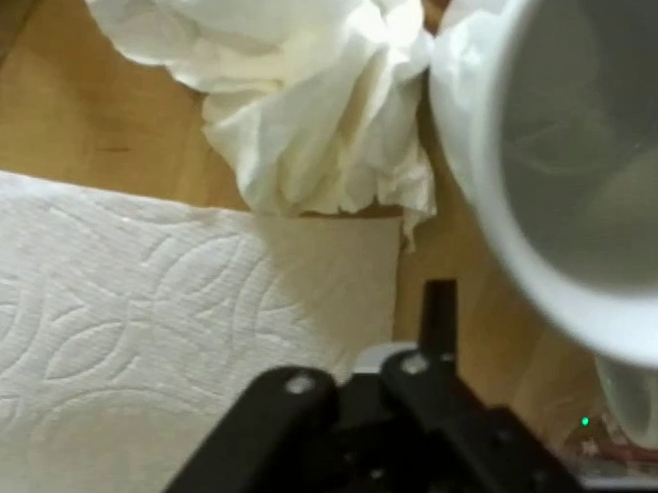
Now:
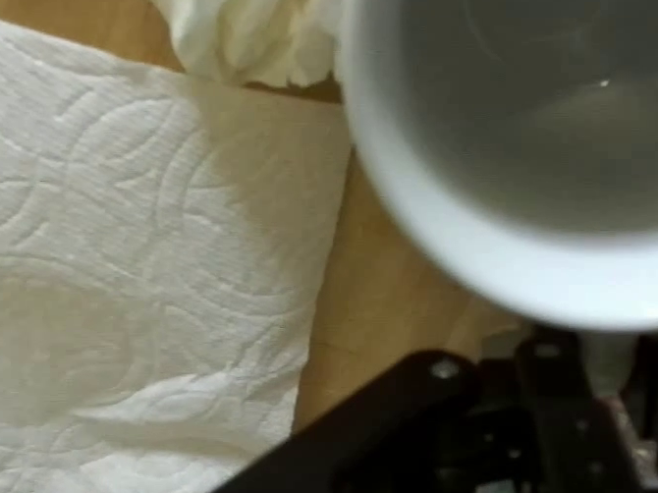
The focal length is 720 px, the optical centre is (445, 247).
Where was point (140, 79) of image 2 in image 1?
[211, 221]
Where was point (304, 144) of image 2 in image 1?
[357, 257]
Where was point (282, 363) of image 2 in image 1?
hidden
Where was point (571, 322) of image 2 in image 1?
moved
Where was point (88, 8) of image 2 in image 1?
[159, 163]
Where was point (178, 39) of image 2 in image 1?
[244, 185]
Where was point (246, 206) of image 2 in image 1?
[312, 319]
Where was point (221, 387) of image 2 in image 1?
hidden
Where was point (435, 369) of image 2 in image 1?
on the gripper
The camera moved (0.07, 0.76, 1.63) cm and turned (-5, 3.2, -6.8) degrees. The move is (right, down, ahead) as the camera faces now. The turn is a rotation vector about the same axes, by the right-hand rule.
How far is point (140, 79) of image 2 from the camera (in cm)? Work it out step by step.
Match in image 1: (211, 221)
Lens distortion: small
Without the rotation = (211, 221) rotated by (5, -3.2, 6.8) degrees = (172, 126)
Parallax in y = 126 − 79 = 47 px
Pixels from centre = 126 − 247 = -121 px
Depth = (focal length × move down − pixels from centre × move ahead) ÷ parallax = (720 × 0.76 − (-121) × 1.63) ÷ 47 = (547.2 − (-197.23)) ÷ 47 = 744.43 ÷ 47 = 15.8 cm
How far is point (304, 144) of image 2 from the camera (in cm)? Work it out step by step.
Match in image 1: (357, 257)
Lens distortion: small
Without the rotation = (357, 257) rotated by (5, -3.2, 6.8) degrees = (319, 181)
Parallax in y = 181 − 144 = 37 px
Pixels from centre = 181 − 247 = -66 px
Depth = (focal length × move down − pixels from centre × move ahead) ÷ parallax = (720 × 0.76 − (-66) × 1.63) ÷ 37 = (547.2 − (-107.58)) ÷ 37 = 654.78 ÷ 37 = 17.7 cm
